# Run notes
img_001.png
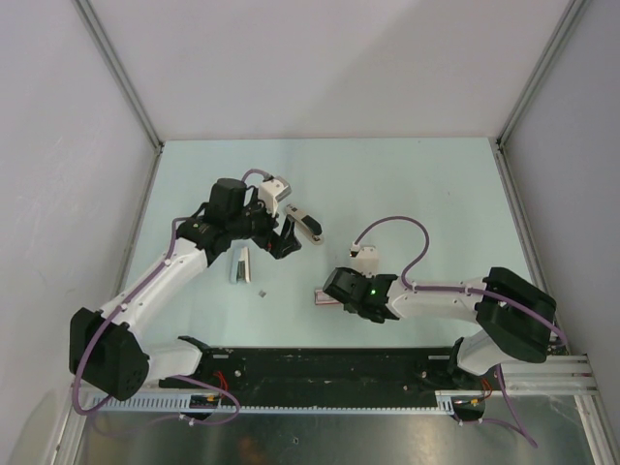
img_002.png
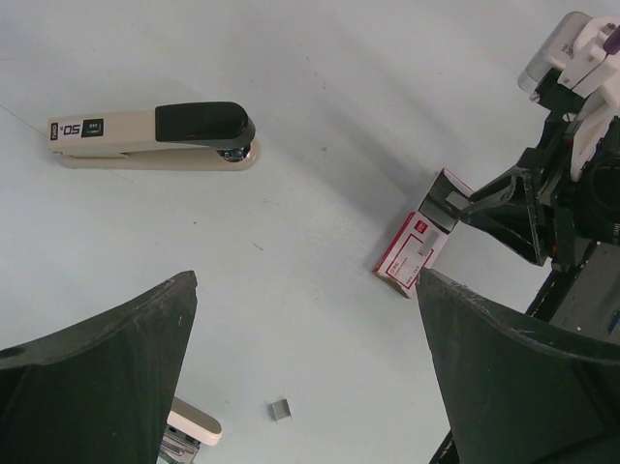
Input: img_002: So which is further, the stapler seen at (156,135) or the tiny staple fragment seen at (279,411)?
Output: the tiny staple fragment
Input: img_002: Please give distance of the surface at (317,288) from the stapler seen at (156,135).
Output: 17.1 cm
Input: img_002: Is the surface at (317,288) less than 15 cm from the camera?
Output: no
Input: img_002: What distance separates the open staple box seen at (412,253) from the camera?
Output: 33.2 cm
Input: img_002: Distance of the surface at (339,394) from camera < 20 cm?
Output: no
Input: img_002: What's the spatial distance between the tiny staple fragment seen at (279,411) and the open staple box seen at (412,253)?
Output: 17.2 cm
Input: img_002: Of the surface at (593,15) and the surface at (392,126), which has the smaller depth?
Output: the surface at (392,126)
